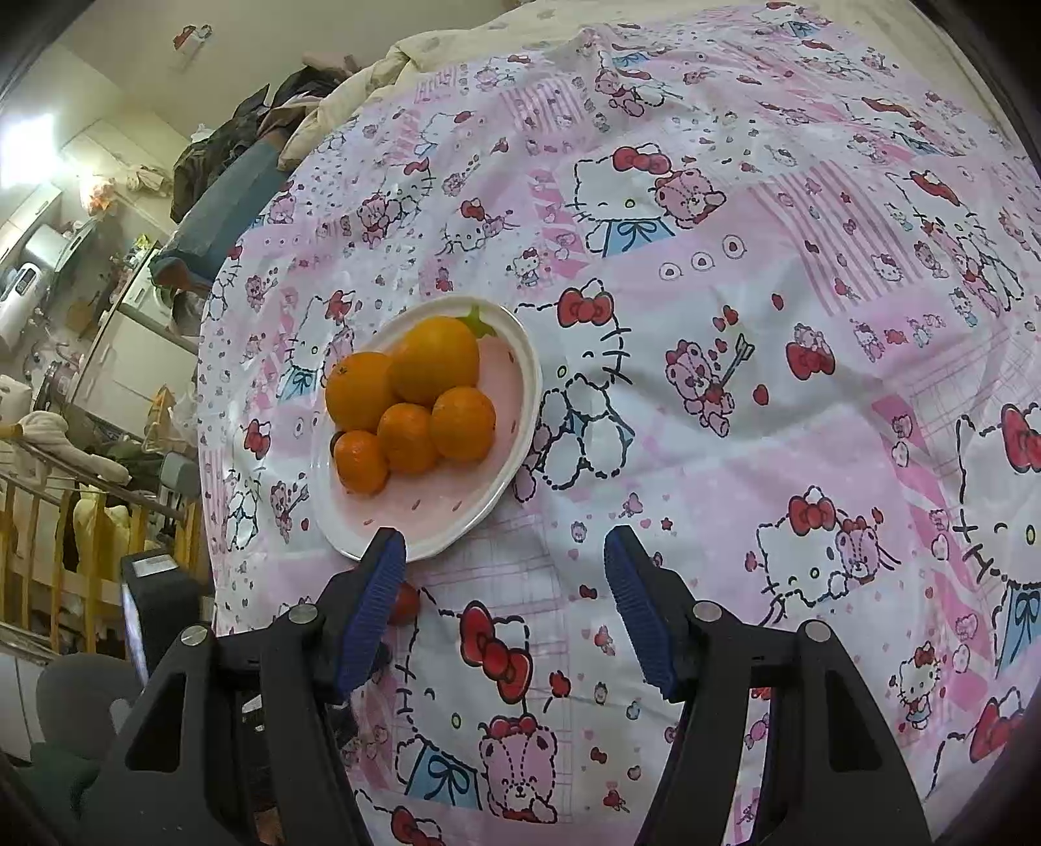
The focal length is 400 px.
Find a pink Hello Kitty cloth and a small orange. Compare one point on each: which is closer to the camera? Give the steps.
Pink Hello Kitty cloth: at (768, 262), depth ~ 17.5 cm
Small orange: at (464, 415), depth ~ 22.3 cm
Compare the depths: 17.5 < 22.3
Closer: pink Hello Kitty cloth
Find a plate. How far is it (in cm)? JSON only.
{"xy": [439, 506], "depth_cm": 24.6}
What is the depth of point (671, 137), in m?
0.25
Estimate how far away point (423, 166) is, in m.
0.39
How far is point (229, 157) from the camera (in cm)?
55.8
